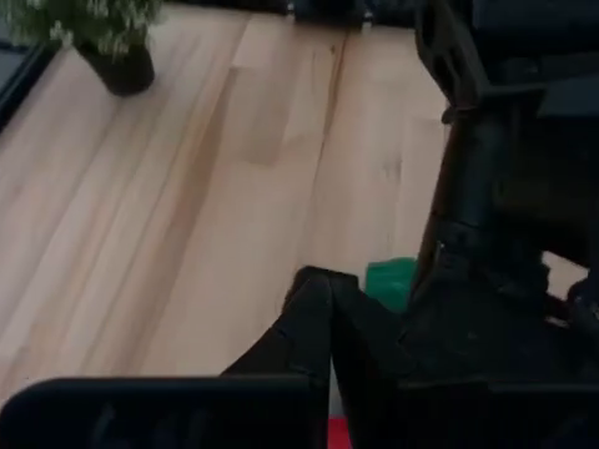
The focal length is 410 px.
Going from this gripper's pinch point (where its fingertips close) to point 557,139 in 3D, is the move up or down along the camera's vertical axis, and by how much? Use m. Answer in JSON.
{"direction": "up", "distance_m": 0.049}

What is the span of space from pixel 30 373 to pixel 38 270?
0.102 m

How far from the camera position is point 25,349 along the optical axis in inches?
14.06

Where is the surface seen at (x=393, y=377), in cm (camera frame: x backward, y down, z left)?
(-5.9, 2.2, -1.4)

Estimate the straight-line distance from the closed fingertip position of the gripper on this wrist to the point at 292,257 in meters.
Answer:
0.294

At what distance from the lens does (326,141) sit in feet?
1.569

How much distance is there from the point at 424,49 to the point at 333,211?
0.252 metres

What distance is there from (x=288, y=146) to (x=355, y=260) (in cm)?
16.1

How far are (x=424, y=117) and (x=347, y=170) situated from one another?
129mm

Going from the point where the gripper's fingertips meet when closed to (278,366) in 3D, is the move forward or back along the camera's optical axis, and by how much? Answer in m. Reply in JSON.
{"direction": "back", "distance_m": 0.049}

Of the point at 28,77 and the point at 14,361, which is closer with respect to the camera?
the point at 14,361

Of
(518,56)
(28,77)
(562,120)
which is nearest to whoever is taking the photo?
(562,120)

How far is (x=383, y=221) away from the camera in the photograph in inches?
16.69

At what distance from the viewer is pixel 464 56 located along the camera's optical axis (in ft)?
0.515

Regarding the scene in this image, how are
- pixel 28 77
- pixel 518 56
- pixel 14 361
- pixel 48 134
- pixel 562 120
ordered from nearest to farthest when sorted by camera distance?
1. pixel 562 120
2. pixel 518 56
3. pixel 14 361
4. pixel 48 134
5. pixel 28 77

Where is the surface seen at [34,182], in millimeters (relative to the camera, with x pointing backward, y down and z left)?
(-447, -47, 300)

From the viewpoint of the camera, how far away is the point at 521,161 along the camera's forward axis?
0.151 m

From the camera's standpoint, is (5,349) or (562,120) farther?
(5,349)

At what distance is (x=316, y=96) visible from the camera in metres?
0.516

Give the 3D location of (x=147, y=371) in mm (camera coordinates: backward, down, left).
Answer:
(-349, 129, 133)

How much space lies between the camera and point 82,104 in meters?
0.508

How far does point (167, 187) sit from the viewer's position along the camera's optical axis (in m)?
0.445

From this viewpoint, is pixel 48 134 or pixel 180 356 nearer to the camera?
pixel 180 356

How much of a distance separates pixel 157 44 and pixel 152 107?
12.4 centimetres

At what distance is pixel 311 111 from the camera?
50.3cm

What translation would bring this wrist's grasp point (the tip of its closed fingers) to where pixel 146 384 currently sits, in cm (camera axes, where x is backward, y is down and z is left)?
(7.5, -0.6, 2.1)
